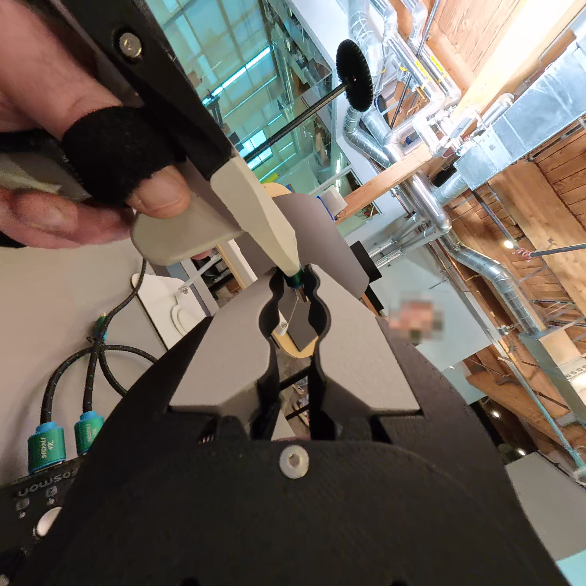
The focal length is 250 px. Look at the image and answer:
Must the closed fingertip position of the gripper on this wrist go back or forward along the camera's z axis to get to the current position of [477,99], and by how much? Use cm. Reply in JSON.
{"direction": "forward", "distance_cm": 189.9}

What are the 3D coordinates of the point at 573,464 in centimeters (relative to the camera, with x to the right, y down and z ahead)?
(541.3, 331.1, 474.2)

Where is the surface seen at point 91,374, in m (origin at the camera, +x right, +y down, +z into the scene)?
(-0.197, 0.080, 0.241)

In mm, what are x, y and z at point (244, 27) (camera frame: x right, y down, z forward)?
(-886, -4832, 4477)

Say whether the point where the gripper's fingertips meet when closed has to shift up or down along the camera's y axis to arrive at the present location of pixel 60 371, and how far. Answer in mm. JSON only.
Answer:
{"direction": "down", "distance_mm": 89}

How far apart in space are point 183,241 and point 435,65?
355.3 centimetres

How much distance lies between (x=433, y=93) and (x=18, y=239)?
326.6cm

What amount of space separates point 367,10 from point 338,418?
3.910m

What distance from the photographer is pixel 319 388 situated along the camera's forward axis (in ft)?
0.237

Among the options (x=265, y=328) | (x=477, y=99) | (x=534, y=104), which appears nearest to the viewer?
(x=265, y=328)

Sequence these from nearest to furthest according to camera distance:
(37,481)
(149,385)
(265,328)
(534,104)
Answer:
1. (149,385)
2. (265,328)
3. (37,481)
4. (534,104)

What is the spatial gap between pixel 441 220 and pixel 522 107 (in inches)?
53.20

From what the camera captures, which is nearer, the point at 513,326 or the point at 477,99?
the point at 477,99

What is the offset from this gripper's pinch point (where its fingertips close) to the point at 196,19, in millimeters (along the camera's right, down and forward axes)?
(-1585, -4473, 3880)

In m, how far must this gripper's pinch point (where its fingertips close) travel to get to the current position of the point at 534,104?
2.219

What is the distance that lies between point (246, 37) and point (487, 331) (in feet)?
22.579

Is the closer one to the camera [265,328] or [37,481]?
[265,328]

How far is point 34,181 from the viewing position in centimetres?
9.8

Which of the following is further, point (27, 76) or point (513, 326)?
point (513, 326)

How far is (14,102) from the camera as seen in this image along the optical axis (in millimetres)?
77

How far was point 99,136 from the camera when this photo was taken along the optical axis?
0.248 ft

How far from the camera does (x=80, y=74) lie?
76 mm

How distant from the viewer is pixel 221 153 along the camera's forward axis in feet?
0.280

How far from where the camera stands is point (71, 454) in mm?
219

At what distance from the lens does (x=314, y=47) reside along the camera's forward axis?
3.524 m

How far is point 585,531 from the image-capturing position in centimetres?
412.5

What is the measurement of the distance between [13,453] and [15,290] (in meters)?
0.159
